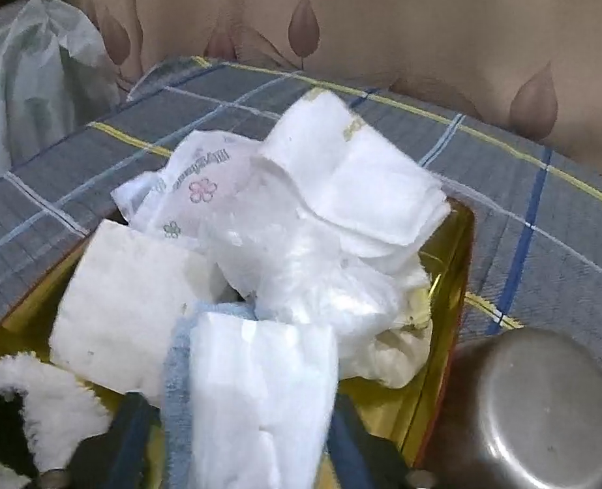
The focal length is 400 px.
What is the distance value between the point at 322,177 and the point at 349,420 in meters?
0.089

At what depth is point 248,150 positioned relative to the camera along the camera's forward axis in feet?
0.640

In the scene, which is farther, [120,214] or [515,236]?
[515,236]

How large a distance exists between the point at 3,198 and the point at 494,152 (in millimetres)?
463

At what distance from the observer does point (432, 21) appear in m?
0.370

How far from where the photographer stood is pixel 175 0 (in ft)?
1.508

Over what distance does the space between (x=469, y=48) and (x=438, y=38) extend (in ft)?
0.116

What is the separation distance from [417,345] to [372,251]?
0.200ft

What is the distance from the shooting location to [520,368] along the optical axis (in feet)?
0.491

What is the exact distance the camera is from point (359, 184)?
0.155 m

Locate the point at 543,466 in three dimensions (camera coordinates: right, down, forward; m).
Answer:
(0.100, 0.080, 0.119)

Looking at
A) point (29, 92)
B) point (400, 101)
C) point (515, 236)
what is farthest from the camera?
point (29, 92)

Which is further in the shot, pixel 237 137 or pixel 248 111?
pixel 248 111

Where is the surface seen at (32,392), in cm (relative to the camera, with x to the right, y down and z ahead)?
(-9.4, 5.1, 11.2)

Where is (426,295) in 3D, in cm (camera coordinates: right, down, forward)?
(5.7, 2.1, 17.4)

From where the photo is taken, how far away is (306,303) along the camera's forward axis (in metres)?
0.130

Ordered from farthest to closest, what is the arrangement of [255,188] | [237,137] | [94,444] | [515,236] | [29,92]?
[29,92] > [515,236] > [237,137] > [255,188] > [94,444]

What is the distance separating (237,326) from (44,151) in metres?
0.348

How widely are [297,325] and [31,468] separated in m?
0.099

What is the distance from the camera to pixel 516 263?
0.255 meters

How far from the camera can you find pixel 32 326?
15.3 cm

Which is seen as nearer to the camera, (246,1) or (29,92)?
(246,1)

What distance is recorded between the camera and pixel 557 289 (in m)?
0.241
